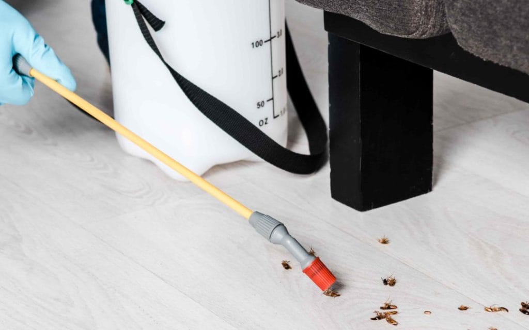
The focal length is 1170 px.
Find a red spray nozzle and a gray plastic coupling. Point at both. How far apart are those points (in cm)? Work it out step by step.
Red spray nozzle: at (320, 274), depth ≈ 96.5 cm
Gray plastic coupling: at (280, 237), depth ≈ 99.7 cm
Offset in the image plane ≈ 4.3 cm
Depth offset = 99.7 - 96.5 = 3.2 cm
Straight-line distance = √(offset in the image plane² + depth offset²) = √(4.3² + 3.2²) = 5.4 cm
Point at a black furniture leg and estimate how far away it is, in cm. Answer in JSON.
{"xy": [377, 125], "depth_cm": 106.7}
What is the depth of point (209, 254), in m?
1.035
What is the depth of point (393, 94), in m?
1.064
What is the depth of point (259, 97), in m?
1.161
